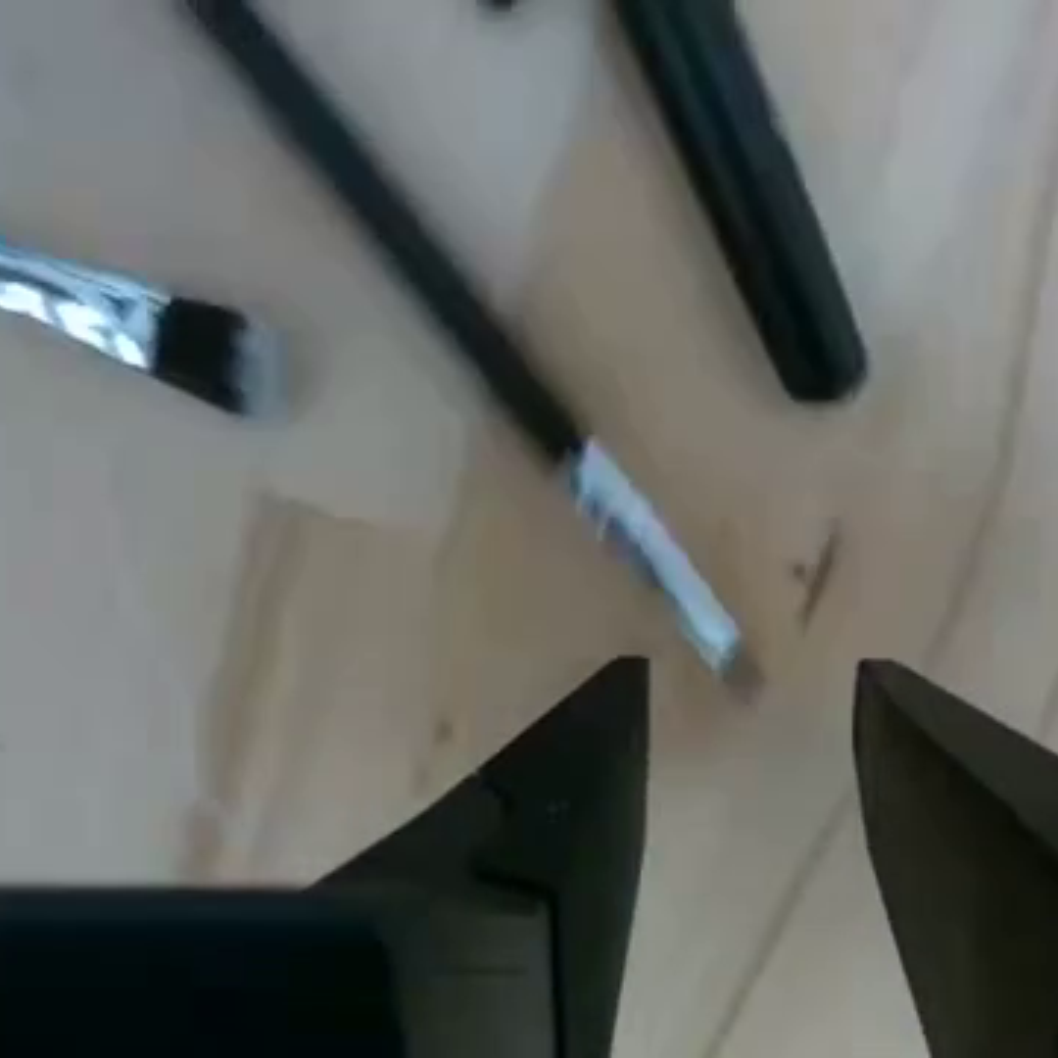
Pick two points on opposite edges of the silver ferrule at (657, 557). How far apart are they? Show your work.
Actual span ≈ 3.2 cm
Endpoints: (576, 460), (741, 659)
Apparent span = √((741 − 576)² + (659 − 460)²) = 259 px
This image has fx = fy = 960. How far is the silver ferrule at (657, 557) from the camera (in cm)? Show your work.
Distance from the camera = focal length × actual span ÷ apparent span = 960 × 3.2 ÷ 259 = 11.9 cm
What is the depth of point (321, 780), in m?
0.12
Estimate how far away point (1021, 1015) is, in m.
0.07
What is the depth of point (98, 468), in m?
0.11
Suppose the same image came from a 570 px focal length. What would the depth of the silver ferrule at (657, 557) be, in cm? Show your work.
Distance from the camera = focal length × actual span ÷ apparent span = 570 × 3.2 ÷ 259 = 7.0 cm
